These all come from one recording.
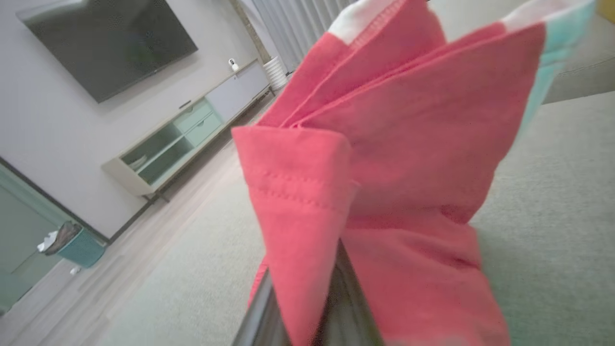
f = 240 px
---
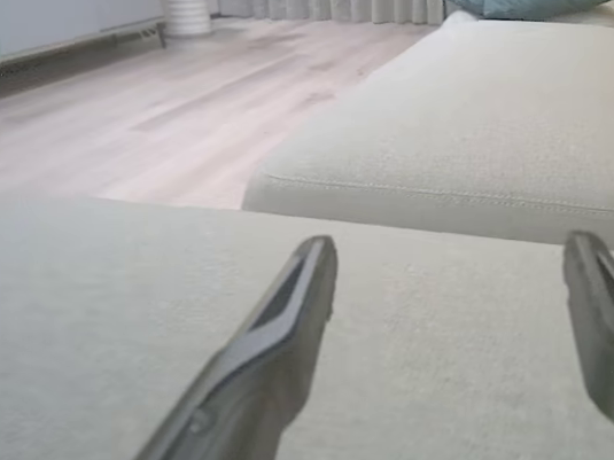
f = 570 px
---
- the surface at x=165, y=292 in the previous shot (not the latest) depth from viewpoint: 0.36 metres
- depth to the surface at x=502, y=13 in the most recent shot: 1.48 metres
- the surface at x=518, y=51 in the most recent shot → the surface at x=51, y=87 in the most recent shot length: 2.15 metres
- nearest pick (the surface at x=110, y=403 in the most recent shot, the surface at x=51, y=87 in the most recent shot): the surface at x=110, y=403 in the most recent shot
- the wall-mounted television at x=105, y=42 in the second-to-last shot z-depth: 1.89 metres
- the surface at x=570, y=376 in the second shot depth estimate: 0.28 metres
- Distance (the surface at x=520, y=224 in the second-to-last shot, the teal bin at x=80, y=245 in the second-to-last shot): 2.40 metres
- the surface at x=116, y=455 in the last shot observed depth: 0.29 metres
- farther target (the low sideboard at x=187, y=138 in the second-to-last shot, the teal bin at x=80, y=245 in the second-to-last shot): the low sideboard
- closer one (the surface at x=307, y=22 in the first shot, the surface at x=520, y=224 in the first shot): the surface at x=520, y=224 in the first shot
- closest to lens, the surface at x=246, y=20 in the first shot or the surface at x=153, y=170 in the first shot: the surface at x=153, y=170 in the first shot
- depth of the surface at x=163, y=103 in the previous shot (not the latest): 2.28 metres
